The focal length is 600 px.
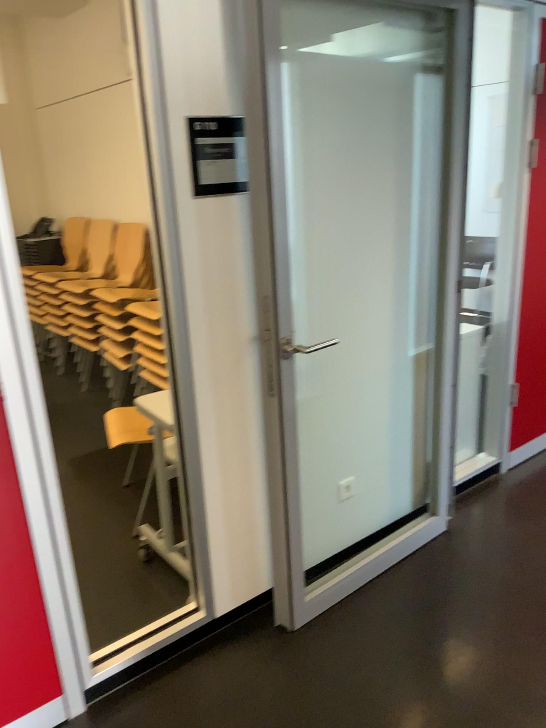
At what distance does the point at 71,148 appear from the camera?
466 centimetres

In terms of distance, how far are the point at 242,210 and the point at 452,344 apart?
1.12m

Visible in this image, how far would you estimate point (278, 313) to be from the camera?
5.98ft

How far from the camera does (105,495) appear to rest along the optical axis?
310 centimetres

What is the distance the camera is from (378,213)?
7.29 feet

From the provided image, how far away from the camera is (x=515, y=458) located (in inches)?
124

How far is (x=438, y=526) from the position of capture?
2662 mm

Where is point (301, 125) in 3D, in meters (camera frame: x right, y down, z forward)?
(0.09, -0.73, 1.91)

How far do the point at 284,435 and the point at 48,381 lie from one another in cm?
202

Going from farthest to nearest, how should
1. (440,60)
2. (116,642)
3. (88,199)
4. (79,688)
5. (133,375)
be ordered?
(88,199) → (133,375) → (440,60) → (116,642) → (79,688)

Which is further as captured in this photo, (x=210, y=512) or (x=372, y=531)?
(x=372, y=531)

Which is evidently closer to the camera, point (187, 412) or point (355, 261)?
point (187, 412)

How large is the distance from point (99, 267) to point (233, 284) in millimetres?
2808

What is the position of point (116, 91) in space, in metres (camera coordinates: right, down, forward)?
(-1.05, -1.80, 4.10)

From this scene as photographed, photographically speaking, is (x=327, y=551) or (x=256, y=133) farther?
(x=327, y=551)

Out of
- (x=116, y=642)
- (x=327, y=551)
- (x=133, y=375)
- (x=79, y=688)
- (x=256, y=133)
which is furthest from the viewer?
(x=133, y=375)

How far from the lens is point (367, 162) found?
7.00ft

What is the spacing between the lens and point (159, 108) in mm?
1629

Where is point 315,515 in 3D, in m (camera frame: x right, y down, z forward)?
(0.17, 0.62, 2.35)

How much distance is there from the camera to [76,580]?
2.45 metres

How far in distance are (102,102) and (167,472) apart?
315 centimetres

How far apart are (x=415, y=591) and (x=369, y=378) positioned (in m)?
0.83

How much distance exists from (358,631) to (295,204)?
1481 millimetres
